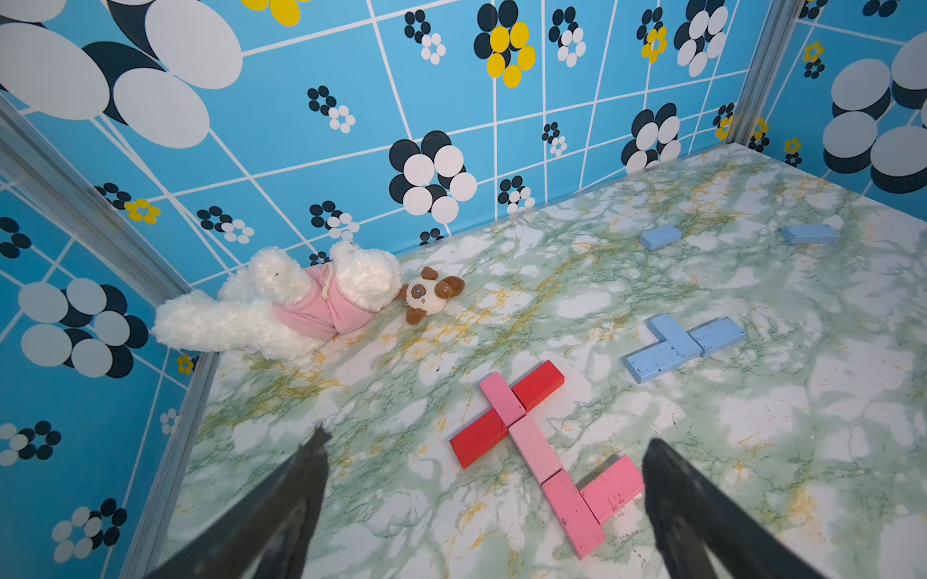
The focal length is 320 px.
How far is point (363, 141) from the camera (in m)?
0.532
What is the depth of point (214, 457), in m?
0.399
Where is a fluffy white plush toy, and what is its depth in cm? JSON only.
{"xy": [281, 308], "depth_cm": 40.5}
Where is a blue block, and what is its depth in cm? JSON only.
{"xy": [661, 236], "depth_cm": 55.0}
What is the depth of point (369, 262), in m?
0.446
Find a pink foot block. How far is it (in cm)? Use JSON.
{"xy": [616, 485], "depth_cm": 31.5}
